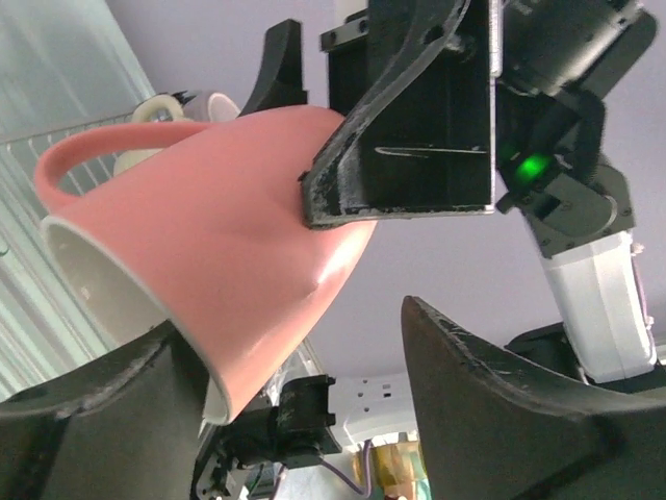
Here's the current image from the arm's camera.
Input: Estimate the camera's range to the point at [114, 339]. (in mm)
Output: 165 millimeters.
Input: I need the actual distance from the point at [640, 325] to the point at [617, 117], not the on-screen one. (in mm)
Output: 390 millimeters.
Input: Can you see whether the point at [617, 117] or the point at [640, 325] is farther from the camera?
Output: The point at [617, 117].
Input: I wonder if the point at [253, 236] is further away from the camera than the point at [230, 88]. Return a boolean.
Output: False
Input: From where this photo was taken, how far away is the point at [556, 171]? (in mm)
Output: 258 millimeters.
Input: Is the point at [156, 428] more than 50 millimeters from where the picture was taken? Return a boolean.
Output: True
